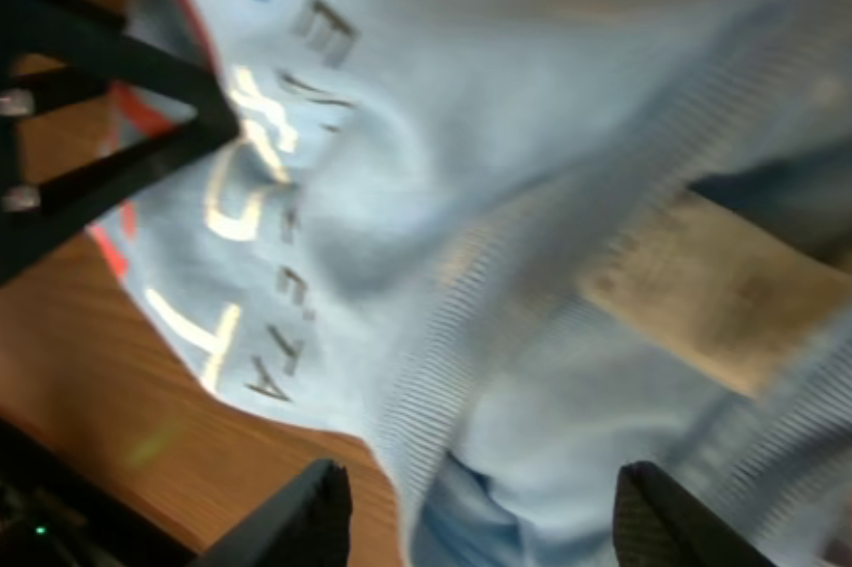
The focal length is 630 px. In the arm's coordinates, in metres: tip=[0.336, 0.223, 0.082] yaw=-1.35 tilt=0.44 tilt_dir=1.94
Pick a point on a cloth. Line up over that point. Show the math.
Cloth: at (500, 76)
Spot straight below the gripper: (568, 346)
Gap right in the image ~ -0.020 m
Gap up in the image ~ 0.051 m
Image right, in the arm's axes = (cos(yaw), sin(yaw)) = (cos(-1.35), sin(-1.35)) = (0.219, -0.976)
Image up, in the arm's axes = (-sin(yaw), cos(yaw)) = (0.976, 0.219)
Move = gap right * image right + gap up * image up = -0.020 * (0.219, -0.976) + 0.051 * (0.976, 0.219) = (0.045, 0.031) m
New position = tip + move = (0.336, 0.223) + (0.045, 0.031) = (0.381, 0.254) m
Distance to move = sqrt(0.045**2 + 0.031**2) = 0.055 m
Lined up before the move (within 0.02 m)? 0.055 >= 0.02, so no
